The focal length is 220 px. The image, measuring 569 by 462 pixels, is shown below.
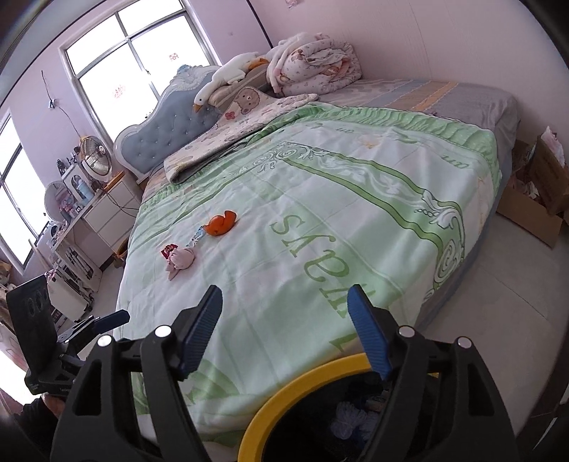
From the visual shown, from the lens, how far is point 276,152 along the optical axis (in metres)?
0.676

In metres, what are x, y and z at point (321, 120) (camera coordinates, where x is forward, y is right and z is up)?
(0.791, 0.141, 0.443)

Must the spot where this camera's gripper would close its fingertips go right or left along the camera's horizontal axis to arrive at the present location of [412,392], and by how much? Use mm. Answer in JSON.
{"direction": "right", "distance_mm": 38}

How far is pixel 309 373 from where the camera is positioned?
19.4 centimetres

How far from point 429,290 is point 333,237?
0.169 m

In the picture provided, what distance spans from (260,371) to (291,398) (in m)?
0.053

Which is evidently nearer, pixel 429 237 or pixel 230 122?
pixel 429 237

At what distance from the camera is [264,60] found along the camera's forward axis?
158.6cm

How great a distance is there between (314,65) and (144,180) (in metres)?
1.851

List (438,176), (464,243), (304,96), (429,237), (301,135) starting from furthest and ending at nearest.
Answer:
(304,96) > (301,135) > (438,176) > (464,243) > (429,237)

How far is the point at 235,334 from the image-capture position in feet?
0.859

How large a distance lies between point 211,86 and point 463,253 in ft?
6.776

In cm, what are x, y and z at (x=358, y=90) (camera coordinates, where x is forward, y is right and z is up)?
(108.6, 44.1, 85.8)

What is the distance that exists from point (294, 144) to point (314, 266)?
1.619 ft

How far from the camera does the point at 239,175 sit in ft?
2.134

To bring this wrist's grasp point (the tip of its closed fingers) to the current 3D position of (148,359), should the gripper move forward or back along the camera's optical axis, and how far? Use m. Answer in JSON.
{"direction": "back", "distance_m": 0.072}

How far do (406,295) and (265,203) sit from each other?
13.09 inches

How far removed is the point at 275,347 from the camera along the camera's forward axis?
0.784 ft

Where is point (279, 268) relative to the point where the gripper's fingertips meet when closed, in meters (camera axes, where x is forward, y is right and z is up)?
(0.188, -0.011, -0.018)

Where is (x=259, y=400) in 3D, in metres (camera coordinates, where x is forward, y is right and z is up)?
(0.189, -0.030, -0.189)

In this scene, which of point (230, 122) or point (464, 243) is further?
point (230, 122)

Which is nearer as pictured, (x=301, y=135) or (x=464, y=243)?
(x=464, y=243)

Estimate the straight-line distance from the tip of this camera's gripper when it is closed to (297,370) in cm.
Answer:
13.8

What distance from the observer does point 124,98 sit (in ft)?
5.037

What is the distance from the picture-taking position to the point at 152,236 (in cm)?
58.3

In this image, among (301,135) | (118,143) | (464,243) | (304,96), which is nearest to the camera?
(464,243)

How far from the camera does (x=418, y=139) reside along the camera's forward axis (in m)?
0.422
